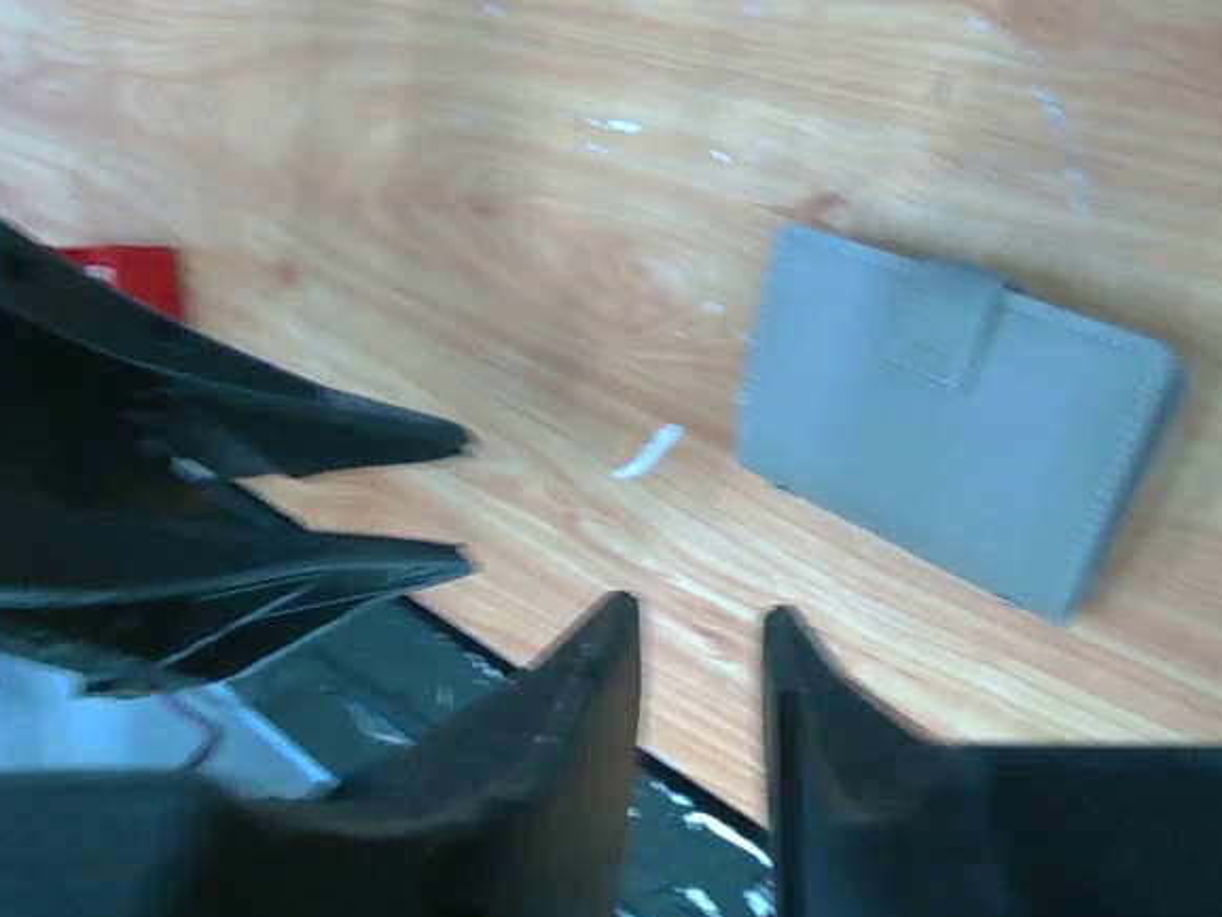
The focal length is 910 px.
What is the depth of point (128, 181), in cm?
46.0
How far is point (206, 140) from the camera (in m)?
0.417
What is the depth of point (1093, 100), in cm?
21.8
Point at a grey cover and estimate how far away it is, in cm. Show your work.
Location: (951, 411)
Endpoints: (759, 318), (1130, 493)
Apparent size = sqrt((1130 - 759)^2 + (493 - 318)^2) = 410 px
Actual size ≈ 10.4 cm
Depth = focal length * actual size / apparent size = 910 * 10.4 / 410 = 23.1 cm
